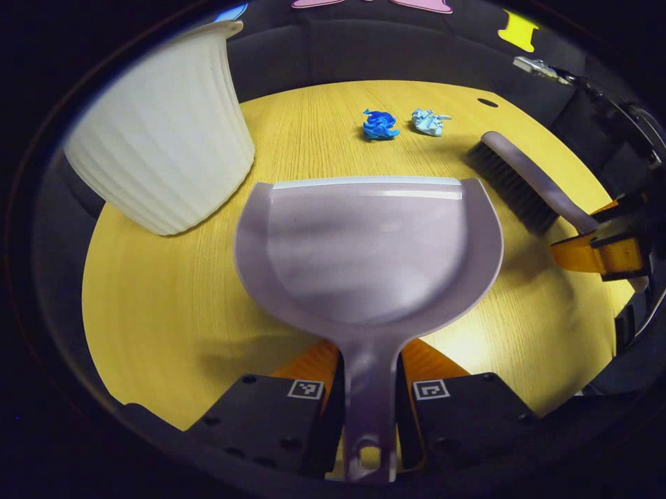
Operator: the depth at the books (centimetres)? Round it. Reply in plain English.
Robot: I can't spot any books.
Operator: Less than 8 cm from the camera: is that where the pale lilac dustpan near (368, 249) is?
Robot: No
